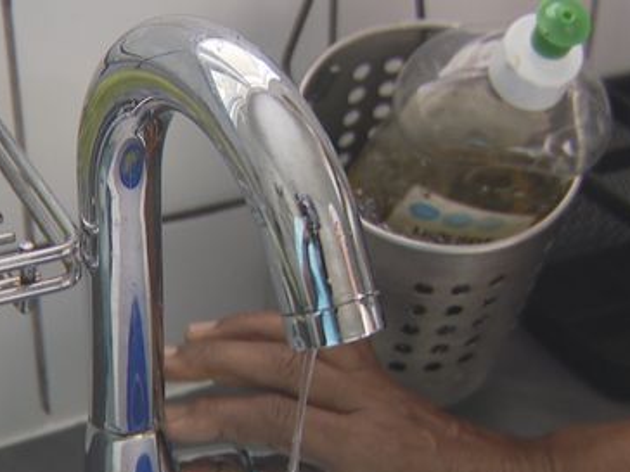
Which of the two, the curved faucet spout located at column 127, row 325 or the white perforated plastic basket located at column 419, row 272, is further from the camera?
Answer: Probably the white perforated plastic basket.
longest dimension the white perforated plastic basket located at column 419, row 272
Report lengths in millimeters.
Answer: It's about 144 mm long.
